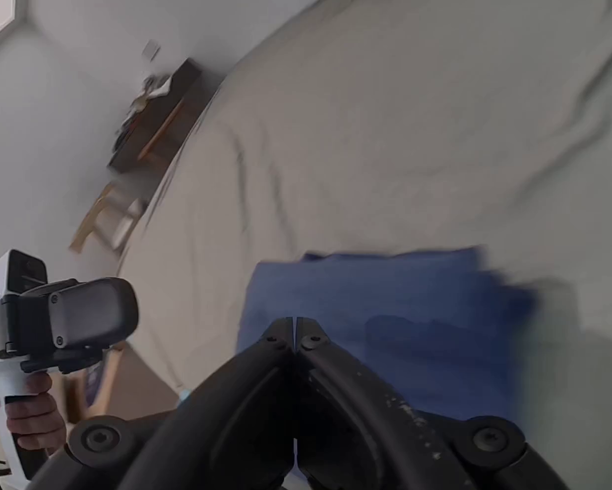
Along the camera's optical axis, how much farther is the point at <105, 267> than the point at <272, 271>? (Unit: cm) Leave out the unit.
154.3
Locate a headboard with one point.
Not in the image
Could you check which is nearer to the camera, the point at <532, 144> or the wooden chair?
point at <532, 144>
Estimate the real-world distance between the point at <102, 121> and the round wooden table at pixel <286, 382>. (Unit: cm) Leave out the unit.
No round wooden table in view
